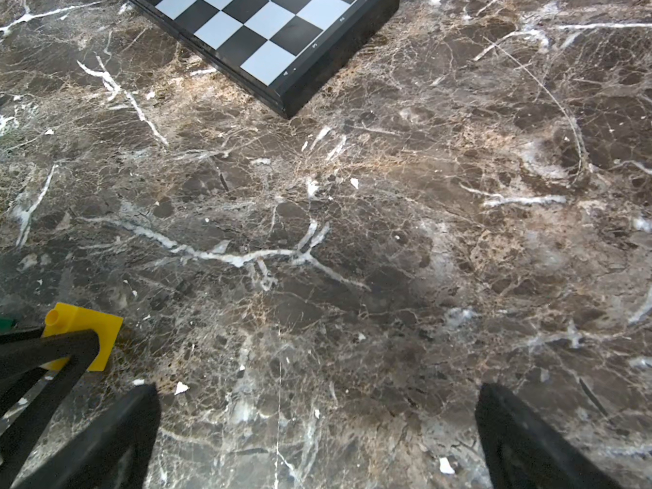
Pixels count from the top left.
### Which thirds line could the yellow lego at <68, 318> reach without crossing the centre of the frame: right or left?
left

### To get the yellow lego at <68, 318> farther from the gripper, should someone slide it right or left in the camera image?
left

